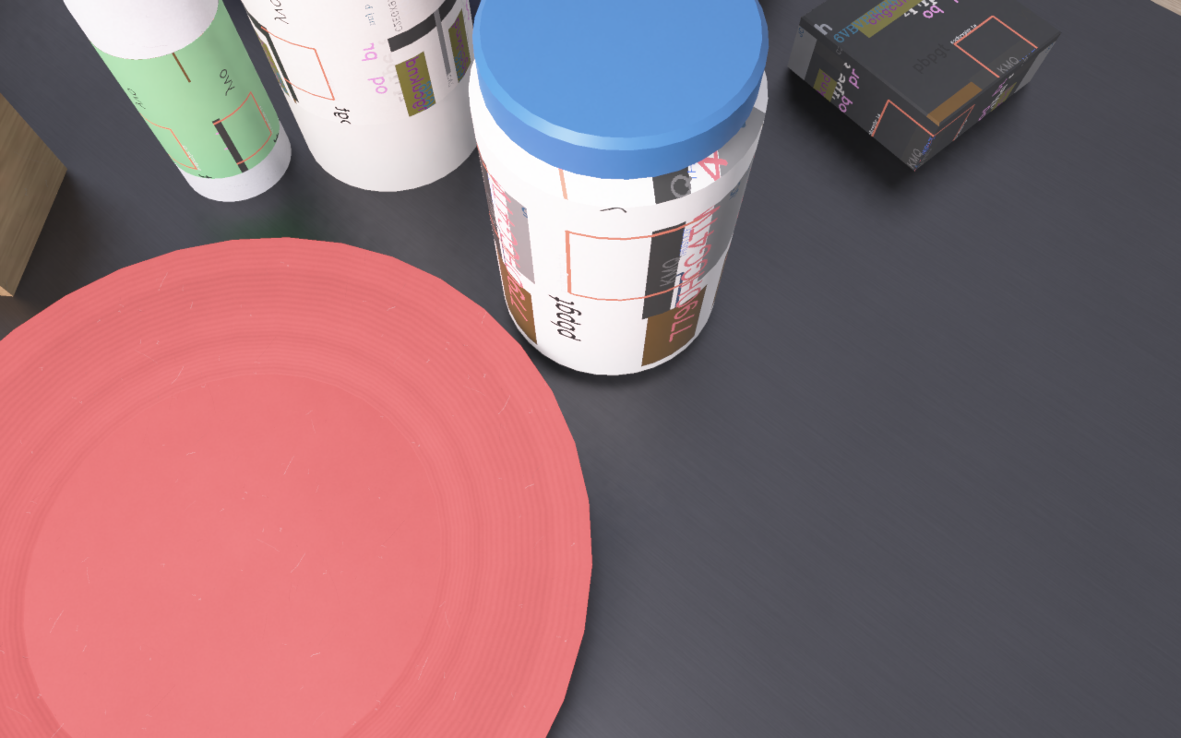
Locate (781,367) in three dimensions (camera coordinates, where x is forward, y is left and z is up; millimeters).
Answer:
(314, -70, 1)

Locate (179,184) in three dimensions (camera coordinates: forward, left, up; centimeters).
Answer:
(34.8, 16.7, 7.5)

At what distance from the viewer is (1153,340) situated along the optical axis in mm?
319

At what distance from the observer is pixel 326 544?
0.283 metres

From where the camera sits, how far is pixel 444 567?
27.9 centimetres

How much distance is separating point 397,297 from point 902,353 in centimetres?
18.6

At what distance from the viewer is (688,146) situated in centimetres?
20.3

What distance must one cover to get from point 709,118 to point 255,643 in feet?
0.685

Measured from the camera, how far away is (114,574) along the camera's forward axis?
27.9 centimetres

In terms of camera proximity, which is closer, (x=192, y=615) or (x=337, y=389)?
(x=192, y=615)

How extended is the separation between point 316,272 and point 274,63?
0.242ft

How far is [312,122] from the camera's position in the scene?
0.318m

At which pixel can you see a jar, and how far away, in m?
(615,165), 0.204 m

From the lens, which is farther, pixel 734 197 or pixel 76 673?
pixel 76 673

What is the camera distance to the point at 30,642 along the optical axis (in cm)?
27.0

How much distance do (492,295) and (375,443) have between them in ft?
0.235

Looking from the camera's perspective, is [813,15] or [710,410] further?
[813,15]

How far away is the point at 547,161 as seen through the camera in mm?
210
